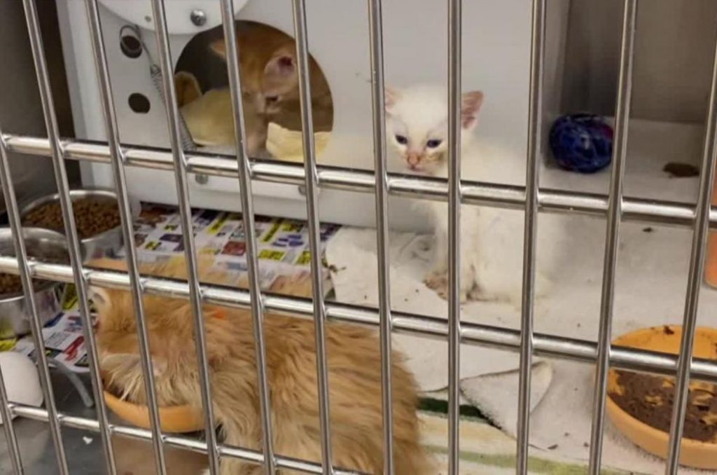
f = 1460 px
The estimated width of the blue yarn ball is 8 cm.
In reality, the stainless steel food bowl at <96, 241> is 11 cm wide.
The stainless steel food bowl at <96, 241> lies at roughly 177 cm from the camera.
Between the orange plastic bowl at <166, 415> and the blue yarn ball, the one closer to the camera is the orange plastic bowl.
